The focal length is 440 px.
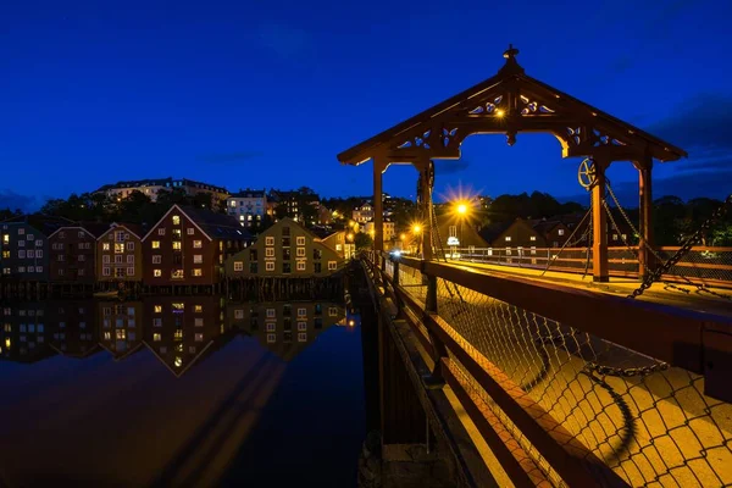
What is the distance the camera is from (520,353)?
524cm

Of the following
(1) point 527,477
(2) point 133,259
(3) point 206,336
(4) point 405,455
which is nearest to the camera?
(1) point 527,477

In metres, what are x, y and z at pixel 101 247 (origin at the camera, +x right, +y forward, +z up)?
(-35.63, 58.72, -0.41)

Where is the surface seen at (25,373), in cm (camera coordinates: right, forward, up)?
(-1817, 2319, -692)

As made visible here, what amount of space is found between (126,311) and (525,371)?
4626 cm

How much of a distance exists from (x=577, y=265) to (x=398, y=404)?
36.0 ft

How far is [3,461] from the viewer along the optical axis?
45.2 ft

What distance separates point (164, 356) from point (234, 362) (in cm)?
494

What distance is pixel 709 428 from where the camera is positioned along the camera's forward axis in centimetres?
306

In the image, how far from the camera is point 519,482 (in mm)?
2090

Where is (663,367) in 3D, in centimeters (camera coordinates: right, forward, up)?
(198, 290, -83)

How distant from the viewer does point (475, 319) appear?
20.9ft

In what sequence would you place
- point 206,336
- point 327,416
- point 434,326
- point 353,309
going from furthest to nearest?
point 353,309 > point 206,336 > point 327,416 > point 434,326

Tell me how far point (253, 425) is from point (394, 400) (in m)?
9.78

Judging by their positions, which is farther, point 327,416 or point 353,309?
point 353,309

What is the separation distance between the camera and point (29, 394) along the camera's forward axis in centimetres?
1992

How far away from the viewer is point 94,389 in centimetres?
2053

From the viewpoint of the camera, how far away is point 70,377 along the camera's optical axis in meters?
22.7

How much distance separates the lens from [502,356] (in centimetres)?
489

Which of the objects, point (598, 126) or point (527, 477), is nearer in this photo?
point (527, 477)

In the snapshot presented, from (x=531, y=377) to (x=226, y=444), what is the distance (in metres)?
13.3

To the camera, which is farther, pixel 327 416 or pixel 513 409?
pixel 327 416

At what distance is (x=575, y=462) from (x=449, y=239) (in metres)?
32.9
